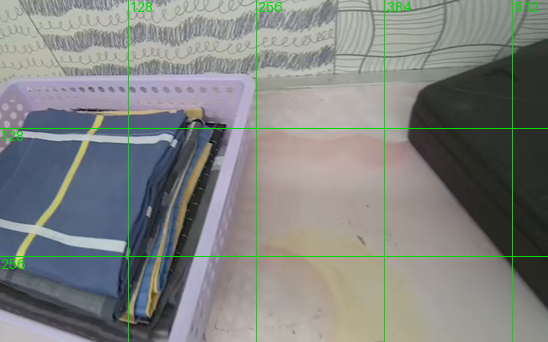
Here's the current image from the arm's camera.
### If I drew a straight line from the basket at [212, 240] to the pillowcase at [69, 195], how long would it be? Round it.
17 cm.

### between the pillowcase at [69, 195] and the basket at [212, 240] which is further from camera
The pillowcase.

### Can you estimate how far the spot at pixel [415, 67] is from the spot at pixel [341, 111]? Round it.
12 cm.

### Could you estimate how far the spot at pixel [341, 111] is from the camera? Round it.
43 cm.

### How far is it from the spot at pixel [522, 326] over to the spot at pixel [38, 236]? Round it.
39 cm.

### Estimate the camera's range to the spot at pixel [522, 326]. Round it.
30 cm.

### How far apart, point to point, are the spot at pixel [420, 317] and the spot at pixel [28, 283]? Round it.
32 cm.

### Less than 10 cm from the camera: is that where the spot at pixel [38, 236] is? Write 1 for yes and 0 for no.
0

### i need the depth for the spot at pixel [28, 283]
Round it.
27 cm.

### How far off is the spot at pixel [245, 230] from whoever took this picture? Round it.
35 cm.

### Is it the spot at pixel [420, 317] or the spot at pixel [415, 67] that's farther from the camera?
The spot at pixel [415, 67].

